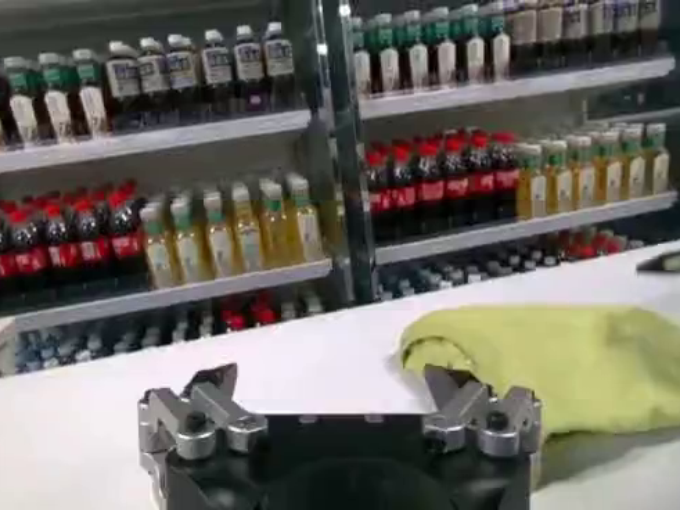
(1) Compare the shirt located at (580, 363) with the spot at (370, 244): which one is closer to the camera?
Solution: shirt located at (580, 363)
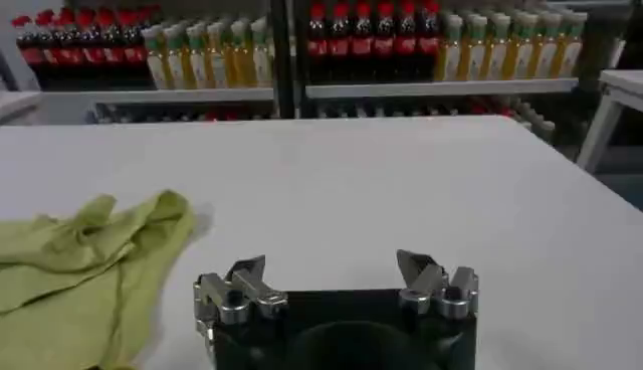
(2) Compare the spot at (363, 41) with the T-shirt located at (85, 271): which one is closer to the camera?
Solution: T-shirt located at (85, 271)
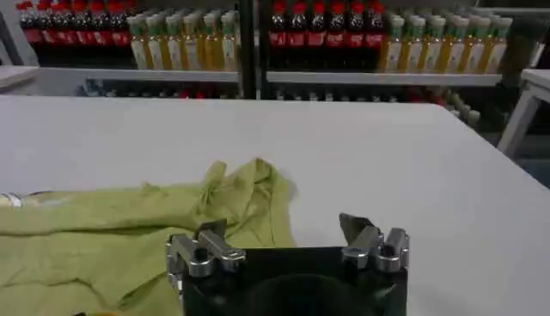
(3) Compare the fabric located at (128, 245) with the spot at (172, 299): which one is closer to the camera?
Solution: spot at (172, 299)
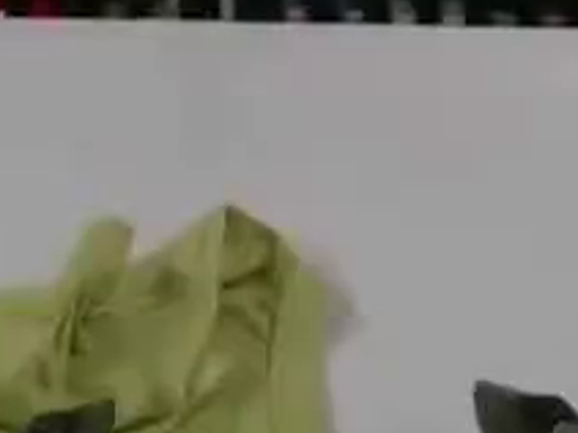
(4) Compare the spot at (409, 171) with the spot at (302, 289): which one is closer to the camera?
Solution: spot at (302, 289)
